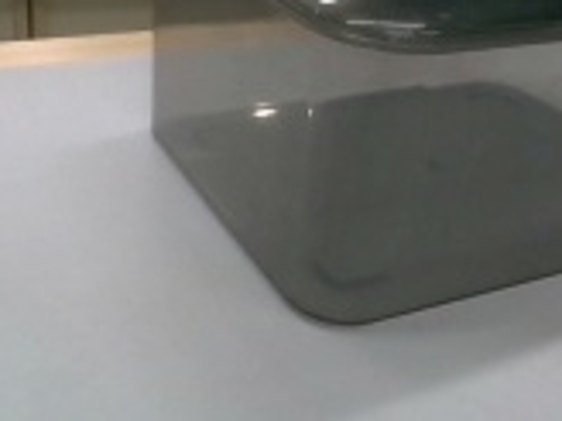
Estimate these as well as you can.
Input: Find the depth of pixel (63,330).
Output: It's about 22.1 centimeters away.
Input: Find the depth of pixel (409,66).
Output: It's about 19.8 centimeters away.
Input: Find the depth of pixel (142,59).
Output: It's about 41.6 centimeters away.
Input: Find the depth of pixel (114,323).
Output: It's about 22.6 centimeters away.
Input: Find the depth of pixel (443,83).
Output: It's about 20.4 centimeters away.
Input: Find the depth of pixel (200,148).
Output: It's about 28.9 centimeters away.
